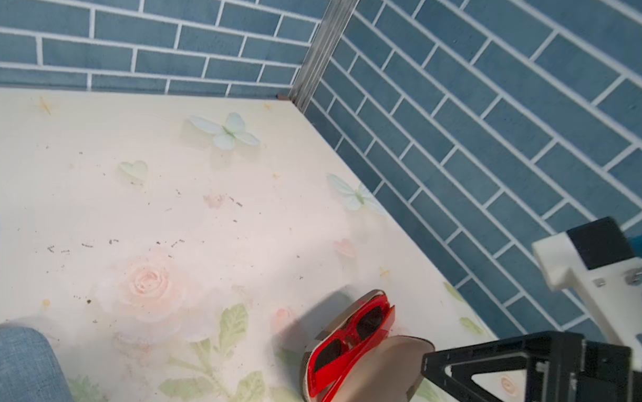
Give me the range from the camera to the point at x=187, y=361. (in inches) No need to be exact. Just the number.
11
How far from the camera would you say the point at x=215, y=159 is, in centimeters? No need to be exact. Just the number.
49
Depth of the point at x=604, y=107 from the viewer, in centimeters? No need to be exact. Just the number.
52
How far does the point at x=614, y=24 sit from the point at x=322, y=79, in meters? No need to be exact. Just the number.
0.43
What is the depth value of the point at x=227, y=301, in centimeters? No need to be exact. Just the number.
34
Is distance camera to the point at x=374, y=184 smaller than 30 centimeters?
No
